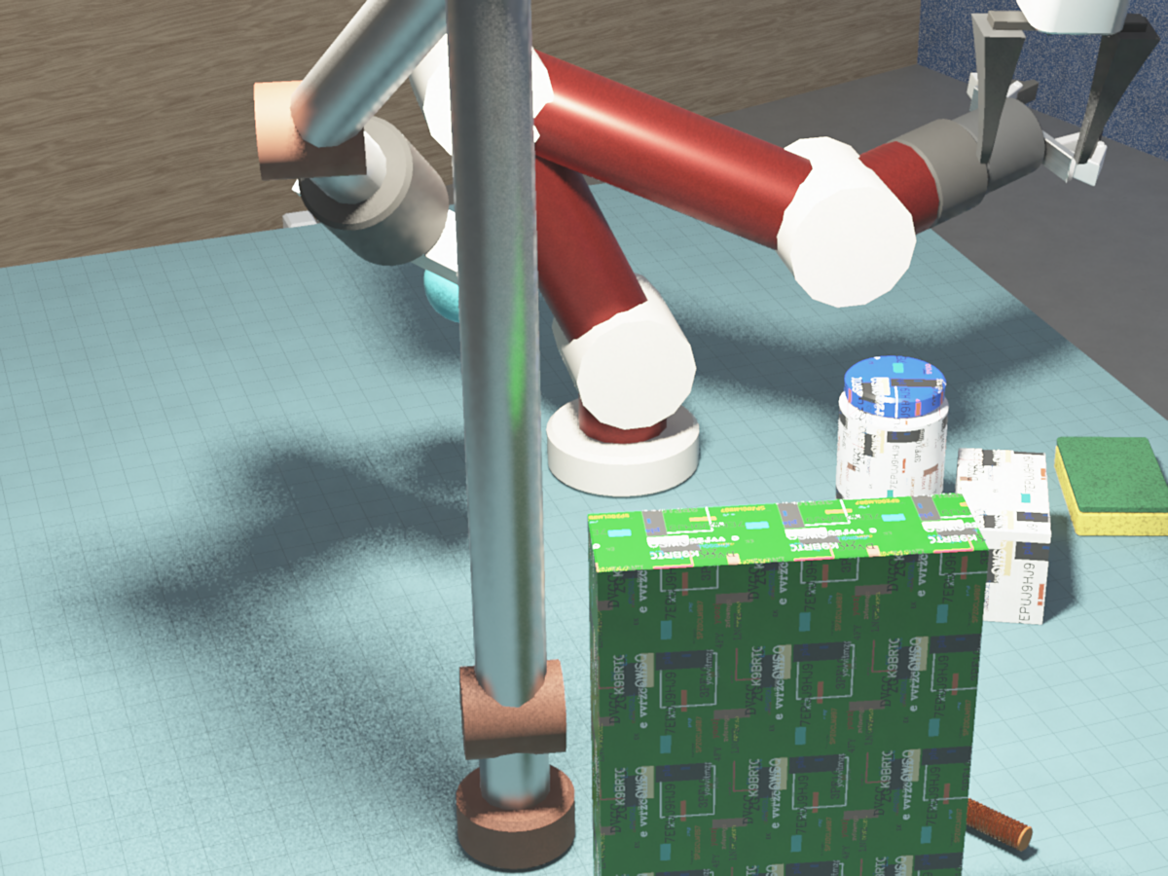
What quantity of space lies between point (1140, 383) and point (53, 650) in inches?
105.54

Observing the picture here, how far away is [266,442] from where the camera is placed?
1766 mm

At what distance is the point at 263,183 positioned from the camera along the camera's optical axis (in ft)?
14.534

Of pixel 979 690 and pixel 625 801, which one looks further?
pixel 979 690

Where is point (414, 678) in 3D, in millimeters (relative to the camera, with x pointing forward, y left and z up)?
(1471, 113, -160)

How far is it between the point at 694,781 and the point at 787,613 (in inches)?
4.35

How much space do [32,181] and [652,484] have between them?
274.7 centimetres

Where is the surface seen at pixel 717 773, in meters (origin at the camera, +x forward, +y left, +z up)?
(1.156, -0.070, -0.175)

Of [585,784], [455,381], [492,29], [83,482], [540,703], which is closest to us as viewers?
[492,29]

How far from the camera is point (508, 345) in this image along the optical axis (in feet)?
3.740

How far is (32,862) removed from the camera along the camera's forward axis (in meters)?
1.309

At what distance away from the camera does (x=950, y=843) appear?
1192mm

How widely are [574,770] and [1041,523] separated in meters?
0.366

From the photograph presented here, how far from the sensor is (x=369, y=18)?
3.656 feet

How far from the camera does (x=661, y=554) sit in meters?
1.104

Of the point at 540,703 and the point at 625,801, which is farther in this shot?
the point at 540,703

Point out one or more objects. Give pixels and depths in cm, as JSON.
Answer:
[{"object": "box", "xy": [1009, 528], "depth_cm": 148.8}]

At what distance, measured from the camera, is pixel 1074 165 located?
161.6 cm
